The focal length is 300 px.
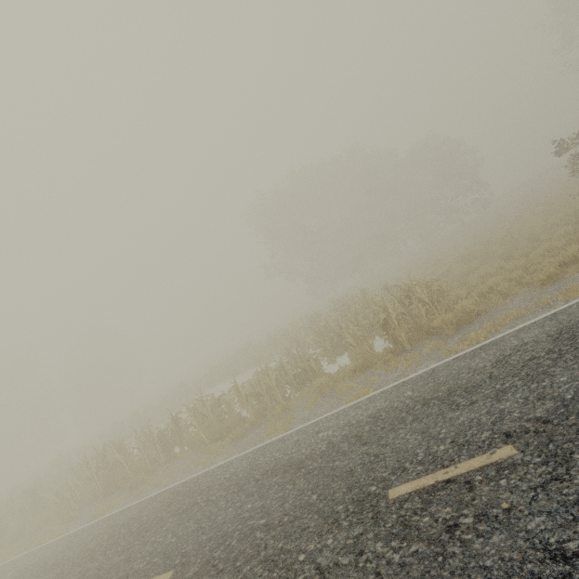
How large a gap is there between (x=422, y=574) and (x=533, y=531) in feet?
3.86

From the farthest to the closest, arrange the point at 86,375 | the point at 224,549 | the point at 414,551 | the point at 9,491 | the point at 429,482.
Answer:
the point at 86,375 > the point at 9,491 > the point at 224,549 > the point at 429,482 > the point at 414,551

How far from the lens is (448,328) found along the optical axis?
943 cm

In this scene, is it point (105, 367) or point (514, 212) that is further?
point (105, 367)

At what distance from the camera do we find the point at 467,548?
3058 mm

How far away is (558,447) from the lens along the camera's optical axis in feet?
11.6

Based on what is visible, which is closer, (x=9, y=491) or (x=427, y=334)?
(x=427, y=334)

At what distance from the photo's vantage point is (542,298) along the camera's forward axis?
7574 mm

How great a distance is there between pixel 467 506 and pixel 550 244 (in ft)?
40.1

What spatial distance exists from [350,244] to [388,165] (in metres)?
10.7

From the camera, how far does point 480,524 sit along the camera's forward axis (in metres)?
3.21

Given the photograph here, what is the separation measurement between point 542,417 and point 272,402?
1021 cm

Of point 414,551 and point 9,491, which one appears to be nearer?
point 414,551

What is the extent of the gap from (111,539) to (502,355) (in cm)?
1061

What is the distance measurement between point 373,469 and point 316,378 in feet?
16.5

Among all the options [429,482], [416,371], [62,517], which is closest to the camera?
[429,482]

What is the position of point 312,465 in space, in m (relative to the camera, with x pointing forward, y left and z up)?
(6.00, -0.47, -3.52)

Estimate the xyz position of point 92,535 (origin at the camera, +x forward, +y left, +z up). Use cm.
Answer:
(891, 584, -729)

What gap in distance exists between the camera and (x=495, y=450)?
3956 mm
